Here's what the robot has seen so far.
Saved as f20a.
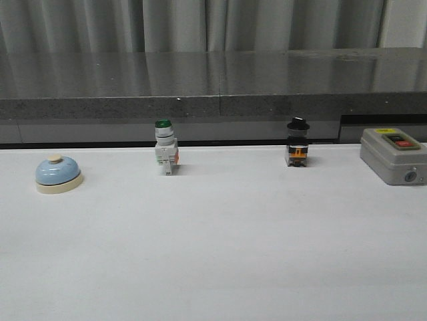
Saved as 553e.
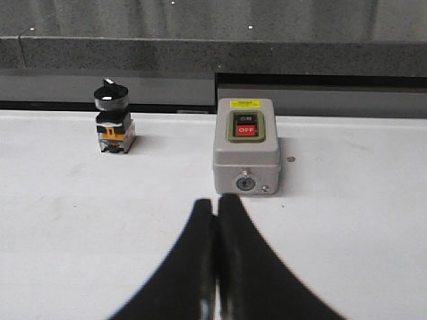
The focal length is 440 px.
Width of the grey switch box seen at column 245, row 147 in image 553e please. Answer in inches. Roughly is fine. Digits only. 2
